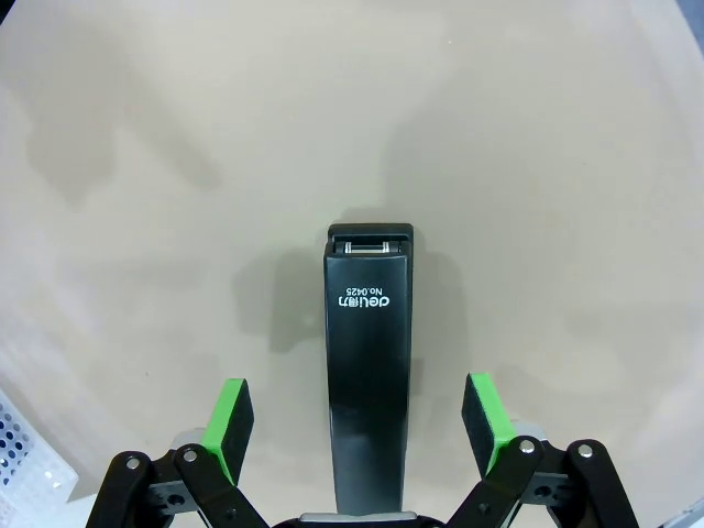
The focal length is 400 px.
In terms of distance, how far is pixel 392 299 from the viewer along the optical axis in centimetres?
12.4

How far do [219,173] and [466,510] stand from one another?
0.143m

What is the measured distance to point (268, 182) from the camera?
15.1 centimetres

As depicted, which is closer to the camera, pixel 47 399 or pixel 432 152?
pixel 432 152

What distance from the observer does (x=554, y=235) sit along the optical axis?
0.147 meters

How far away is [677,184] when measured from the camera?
0.131 meters

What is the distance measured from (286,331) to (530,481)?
121 mm

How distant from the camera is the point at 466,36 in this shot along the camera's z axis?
122 mm

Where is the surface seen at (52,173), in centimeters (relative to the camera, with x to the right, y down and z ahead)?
(-15.2, -5.0, 15.7)

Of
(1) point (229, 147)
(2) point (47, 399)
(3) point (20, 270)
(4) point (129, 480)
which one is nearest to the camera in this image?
(4) point (129, 480)

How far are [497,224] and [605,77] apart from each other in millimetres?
76

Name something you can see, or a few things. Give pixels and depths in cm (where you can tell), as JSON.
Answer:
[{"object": "basket", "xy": [24, 472]}, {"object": "stapler", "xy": [371, 364], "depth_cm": 12.8}]

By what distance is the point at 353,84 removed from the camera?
0.133m

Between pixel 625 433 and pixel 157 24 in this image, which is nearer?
pixel 157 24

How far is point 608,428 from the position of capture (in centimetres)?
18.4

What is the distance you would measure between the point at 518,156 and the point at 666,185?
7.4cm

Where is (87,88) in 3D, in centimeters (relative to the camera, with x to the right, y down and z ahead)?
(-12.1, -8.4, 13.9)

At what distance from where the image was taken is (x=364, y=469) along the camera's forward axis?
139 mm
